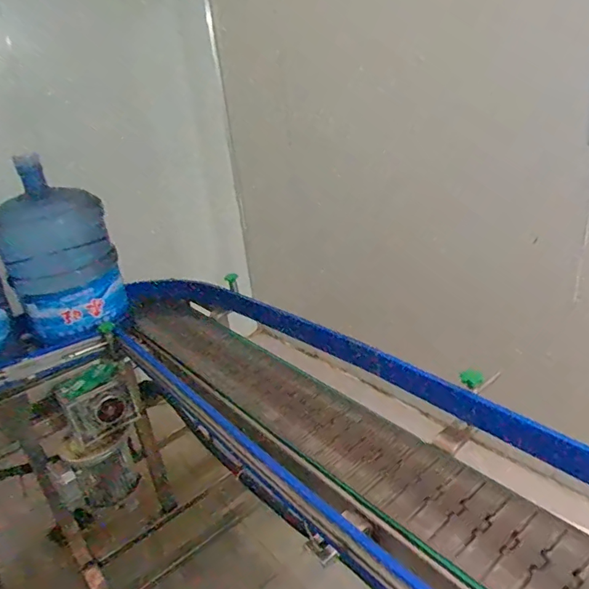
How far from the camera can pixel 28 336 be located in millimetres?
1282

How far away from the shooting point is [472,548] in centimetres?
64.4

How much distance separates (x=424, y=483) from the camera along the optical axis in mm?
749

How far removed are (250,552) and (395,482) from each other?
0.965 m

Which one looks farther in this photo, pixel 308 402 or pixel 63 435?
pixel 63 435

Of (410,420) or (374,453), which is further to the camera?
(410,420)

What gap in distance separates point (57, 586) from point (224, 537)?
0.496m

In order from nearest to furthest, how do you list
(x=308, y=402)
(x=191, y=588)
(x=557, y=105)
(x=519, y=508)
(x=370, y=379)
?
1. (x=519, y=508)
2. (x=308, y=402)
3. (x=557, y=105)
4. (x=191, y=588)
5. (x=370, y=379)

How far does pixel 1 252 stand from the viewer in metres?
1.109

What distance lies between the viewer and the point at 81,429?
3.797ft

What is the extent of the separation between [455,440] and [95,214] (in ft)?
3.489

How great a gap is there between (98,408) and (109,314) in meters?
0.294

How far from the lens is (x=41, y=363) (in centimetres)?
119.6

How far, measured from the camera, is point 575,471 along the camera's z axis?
2.382 ft

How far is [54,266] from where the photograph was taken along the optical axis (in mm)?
1230

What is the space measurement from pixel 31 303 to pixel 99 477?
1.543 feet

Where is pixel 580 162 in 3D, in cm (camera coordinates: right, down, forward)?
(70.5, -32.5, 120.7)

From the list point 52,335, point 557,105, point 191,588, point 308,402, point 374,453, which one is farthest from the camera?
point 191,588

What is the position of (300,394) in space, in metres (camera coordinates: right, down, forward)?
(0.013, 0.210, 1.017)

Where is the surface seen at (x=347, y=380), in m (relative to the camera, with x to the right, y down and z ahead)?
(0.272, 0.440, 2.498)

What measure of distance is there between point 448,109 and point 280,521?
1.302 meters

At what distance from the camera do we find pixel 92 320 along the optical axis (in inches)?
52.03
